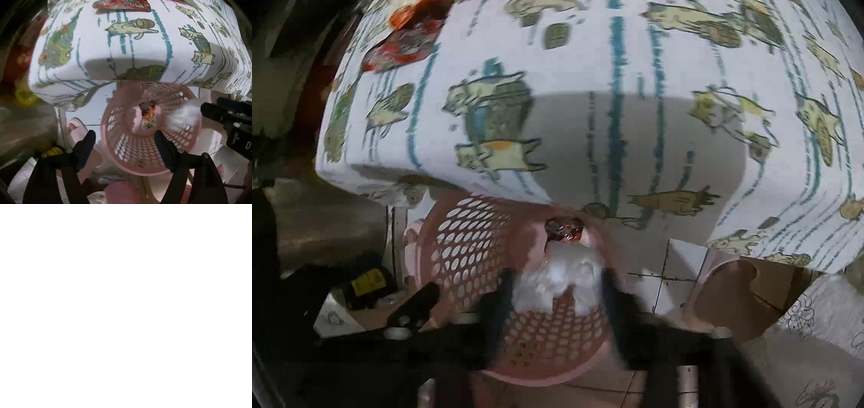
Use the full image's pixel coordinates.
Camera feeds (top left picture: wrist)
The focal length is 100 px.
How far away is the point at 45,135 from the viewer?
1.013 ft

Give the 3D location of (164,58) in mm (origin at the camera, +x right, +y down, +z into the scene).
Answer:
(39, -47, 83)

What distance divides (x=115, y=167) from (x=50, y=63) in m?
0.50

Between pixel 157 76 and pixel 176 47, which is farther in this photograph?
pixel 157 76

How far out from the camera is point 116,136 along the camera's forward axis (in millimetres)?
275

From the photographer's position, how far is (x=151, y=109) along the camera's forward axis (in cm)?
37.2

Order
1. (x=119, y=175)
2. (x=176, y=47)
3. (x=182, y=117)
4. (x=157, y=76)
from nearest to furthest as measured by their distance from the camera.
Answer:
(x=176, y=47), (x=157, y=76), (x=182, y=117), (x=119, y=175)

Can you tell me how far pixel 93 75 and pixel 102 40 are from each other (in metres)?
0.04

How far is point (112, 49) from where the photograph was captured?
77 mm

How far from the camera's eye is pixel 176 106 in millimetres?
273

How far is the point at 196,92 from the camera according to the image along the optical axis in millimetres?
392

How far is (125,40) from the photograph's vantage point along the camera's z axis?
7.6cm

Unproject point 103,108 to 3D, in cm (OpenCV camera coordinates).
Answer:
(-9.7, 1.3, 41.4)

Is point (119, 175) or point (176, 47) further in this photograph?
point (119, 175)

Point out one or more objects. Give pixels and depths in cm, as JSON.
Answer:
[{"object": "basket", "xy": [141, 166], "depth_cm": 22.1}]

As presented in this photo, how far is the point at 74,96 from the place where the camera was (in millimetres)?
229

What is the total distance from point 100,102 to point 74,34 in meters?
0.35

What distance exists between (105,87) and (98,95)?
47 mm
